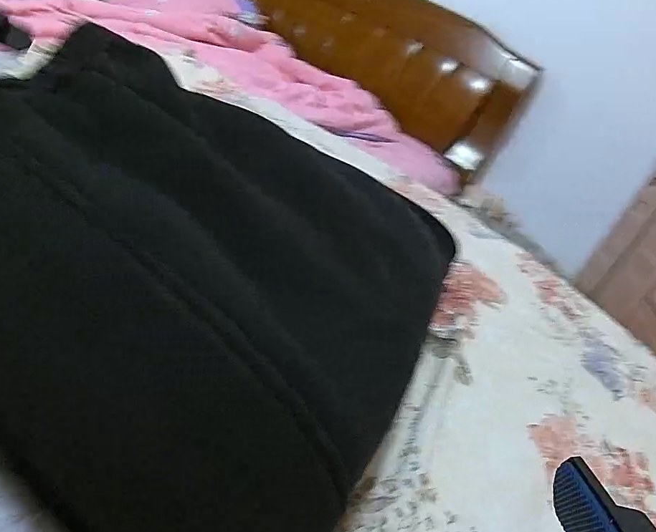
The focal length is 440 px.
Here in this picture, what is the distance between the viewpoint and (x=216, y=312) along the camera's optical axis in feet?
0.374

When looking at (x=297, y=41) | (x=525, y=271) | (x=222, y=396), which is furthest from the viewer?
(x=297, y=41)

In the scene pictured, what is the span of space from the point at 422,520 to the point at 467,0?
201.2 cm

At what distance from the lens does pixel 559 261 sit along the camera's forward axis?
5.592 ft

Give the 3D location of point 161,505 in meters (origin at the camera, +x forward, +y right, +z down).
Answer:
(0.082, -0.038, 0.050)

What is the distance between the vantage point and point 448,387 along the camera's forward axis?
0.224 meters

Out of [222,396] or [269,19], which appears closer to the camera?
[222,396]

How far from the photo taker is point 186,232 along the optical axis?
0.421 ft

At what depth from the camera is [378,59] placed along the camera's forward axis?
171.0cm

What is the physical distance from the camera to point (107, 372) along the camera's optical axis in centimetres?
9.1

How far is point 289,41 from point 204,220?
1.982 meters

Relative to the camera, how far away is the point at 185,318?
4.21 inches

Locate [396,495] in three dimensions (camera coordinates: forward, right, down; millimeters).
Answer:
(151, 25, 87)

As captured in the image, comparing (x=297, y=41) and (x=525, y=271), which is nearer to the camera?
(x=525, y=271)

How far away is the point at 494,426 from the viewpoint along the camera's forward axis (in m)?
0.212

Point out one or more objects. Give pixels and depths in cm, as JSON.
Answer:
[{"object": "wooden headboard", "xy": [401, 52], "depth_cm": 167.6}, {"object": "floral bedspread", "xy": [530, 389], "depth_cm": 25.9}, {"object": "black pants", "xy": [157, 303], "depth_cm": 10.6}, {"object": "pink quilt", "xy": [214, 38], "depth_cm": 130.2}]

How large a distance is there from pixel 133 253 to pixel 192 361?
0.034m

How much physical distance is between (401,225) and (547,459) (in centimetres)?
15.4
